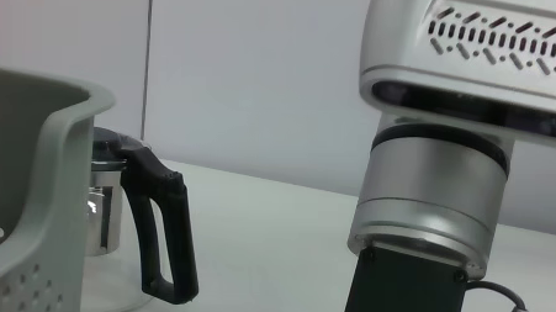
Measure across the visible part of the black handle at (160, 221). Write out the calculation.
Physical size ≈ 10.9 cm
Endpoints: (143, 147), (179, 304)
Size in pixels = √((179 − 143)² + (304 − 147)²) = 161 px
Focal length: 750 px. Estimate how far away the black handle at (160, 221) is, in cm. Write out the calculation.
Distance from the camera = focal length × physical size ÷ size in pixels = 750 × 10.9 ÷ 161 = 50.8 cm
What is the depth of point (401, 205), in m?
0.266
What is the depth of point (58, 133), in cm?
24.1
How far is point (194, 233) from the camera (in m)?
0.706
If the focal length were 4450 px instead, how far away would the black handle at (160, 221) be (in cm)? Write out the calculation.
Distance from the camera = focal length × physical size ÷ size in pixels = 4450 × 10.9 ÷ 161 = 301.3 cm
